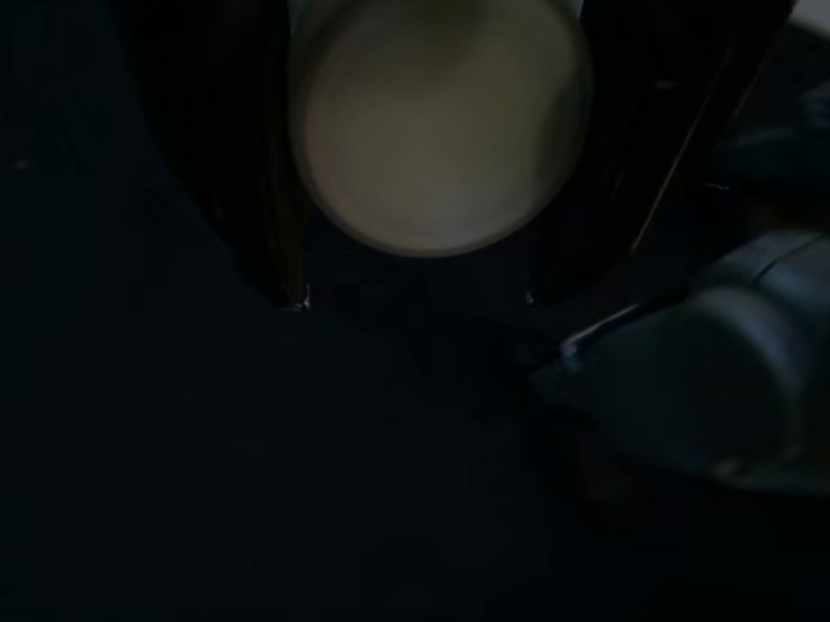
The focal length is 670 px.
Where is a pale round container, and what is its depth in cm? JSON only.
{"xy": [436, 103], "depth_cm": 7.4}
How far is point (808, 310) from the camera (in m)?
0.234
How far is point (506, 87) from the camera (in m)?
0.073
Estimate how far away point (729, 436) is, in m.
0.271
